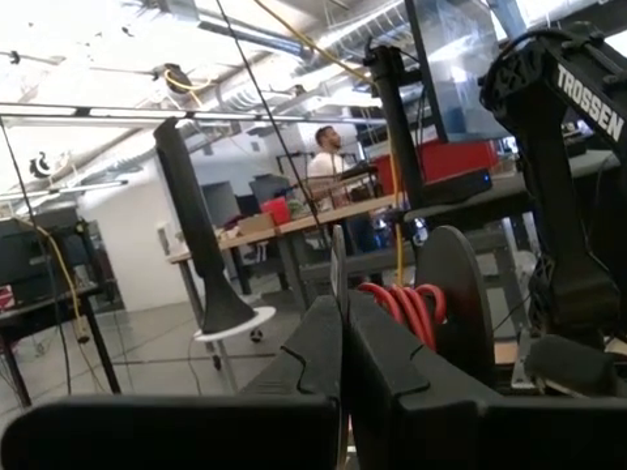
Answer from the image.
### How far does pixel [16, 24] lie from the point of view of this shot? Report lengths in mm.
3104 mm or so.

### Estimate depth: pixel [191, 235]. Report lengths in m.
1.881 m or so.

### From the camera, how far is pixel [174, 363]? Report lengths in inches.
Close to 140.6 in.

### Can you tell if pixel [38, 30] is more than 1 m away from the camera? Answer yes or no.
yes

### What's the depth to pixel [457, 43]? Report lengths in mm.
Estimated at 1008 mm.

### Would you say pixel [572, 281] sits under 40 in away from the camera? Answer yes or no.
yes

